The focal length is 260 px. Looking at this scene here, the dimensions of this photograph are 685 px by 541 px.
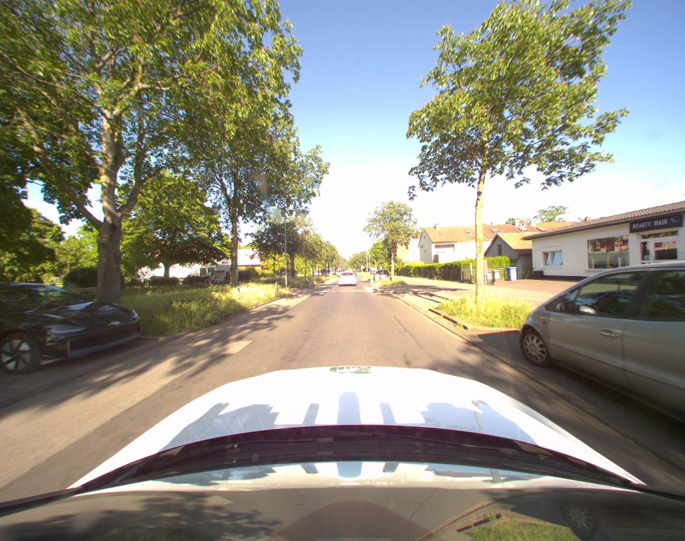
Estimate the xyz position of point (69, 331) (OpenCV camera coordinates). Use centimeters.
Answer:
(-485, 108, 447)

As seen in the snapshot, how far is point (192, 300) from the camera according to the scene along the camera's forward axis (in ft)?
28.6

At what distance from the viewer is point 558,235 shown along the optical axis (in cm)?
1791

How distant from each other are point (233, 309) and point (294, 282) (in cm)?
1494

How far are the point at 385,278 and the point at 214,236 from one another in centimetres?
1918

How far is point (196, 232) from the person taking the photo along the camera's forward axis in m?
24.7

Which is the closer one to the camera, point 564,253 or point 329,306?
point 329,306

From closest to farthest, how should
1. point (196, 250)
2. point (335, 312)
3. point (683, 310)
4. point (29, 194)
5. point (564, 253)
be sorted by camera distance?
point (683, 310) < point (335, 312) < point (29, 194) < point (564, 253) < point (196, 250)

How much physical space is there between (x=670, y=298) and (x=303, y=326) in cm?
663

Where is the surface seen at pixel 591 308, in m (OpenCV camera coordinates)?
(2.95, 0.48, 3.10)

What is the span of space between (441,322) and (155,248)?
25.0m

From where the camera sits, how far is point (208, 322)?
7671 millimetres

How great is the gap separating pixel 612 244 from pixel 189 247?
3071cm

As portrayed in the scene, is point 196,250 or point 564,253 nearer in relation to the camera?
point 564,253

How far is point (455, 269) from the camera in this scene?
23.7 metres

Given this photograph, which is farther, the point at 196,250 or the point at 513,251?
the point at 196,250

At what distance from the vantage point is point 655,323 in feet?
7.68

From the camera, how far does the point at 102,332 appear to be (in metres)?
4.89

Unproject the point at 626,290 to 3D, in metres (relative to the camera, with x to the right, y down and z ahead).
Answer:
(2.95, 0.23, 2.71)

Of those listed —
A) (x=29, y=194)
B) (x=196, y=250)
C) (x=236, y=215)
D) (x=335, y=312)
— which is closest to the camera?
(x=335, y=312)

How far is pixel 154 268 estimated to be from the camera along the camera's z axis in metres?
20.8

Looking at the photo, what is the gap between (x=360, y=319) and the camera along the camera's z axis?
7.93 m

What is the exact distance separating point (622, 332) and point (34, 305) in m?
8.91
